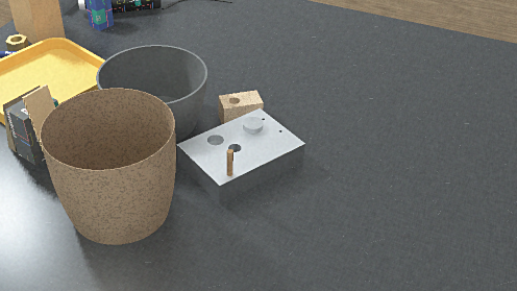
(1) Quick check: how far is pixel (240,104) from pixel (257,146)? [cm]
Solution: 11 centimetres.
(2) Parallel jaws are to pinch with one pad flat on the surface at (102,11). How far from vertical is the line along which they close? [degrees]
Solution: 89°.
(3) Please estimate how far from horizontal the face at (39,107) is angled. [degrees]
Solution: 78°.
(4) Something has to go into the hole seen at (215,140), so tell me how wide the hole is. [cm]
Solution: 3 centimetres.
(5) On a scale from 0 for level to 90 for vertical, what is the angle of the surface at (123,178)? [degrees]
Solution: 89°.
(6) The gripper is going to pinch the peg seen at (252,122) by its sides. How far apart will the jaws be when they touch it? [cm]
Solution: 3 centimetres.
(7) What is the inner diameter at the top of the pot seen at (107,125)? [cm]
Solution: 18 centimetres.
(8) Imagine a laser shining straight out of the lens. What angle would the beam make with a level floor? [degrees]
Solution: 39°.
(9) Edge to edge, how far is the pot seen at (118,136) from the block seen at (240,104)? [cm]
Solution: 17 centimetres.
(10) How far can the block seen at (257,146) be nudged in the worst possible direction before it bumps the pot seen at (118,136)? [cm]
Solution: 4 centimetres.
